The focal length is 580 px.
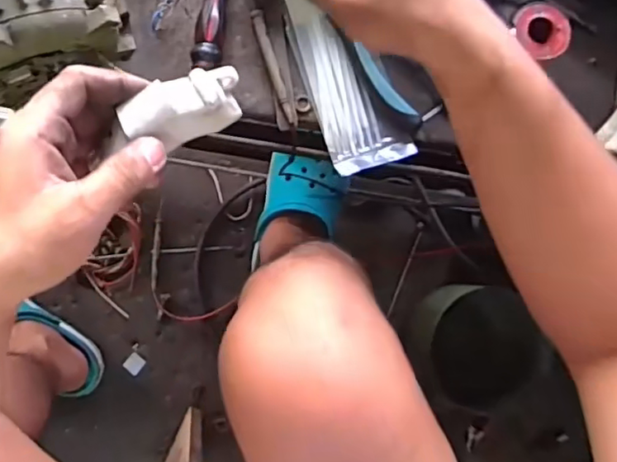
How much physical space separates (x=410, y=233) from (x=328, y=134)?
1.433 feet

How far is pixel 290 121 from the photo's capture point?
1.750ft

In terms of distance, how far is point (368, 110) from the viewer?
21.91 inches

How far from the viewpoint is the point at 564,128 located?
1.169 ft

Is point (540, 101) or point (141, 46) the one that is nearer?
point (540, 101)

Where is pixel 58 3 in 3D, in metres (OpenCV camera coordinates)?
(-0.169, -0.154, 0.357)

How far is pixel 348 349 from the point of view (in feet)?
1.184

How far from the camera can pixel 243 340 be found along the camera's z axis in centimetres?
37.0

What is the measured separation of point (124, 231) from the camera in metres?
0.872

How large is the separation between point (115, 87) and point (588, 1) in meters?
0.504

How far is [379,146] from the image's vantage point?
21.94 inches

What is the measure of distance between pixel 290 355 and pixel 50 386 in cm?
42.7

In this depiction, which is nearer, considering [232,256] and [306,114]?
[306,114]

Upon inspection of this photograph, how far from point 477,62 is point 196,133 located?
16.4 centimetres

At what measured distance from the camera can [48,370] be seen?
65.2 centimetres

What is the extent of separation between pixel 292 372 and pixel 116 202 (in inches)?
6.00

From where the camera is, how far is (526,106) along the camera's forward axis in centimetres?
34.8

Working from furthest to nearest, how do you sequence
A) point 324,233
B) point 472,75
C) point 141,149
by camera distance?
1. point 324,233
2. point 472,75
3. point 141,149

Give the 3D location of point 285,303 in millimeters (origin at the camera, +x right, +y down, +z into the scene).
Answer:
(-16, 44, 365)

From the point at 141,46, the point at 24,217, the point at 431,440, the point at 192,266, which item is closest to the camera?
the point at 24,217

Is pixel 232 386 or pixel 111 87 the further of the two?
pixel 232 386

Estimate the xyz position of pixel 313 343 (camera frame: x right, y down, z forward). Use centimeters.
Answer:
(0.1, 6.6, 35.6)

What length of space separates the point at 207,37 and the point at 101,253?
0.485 metres
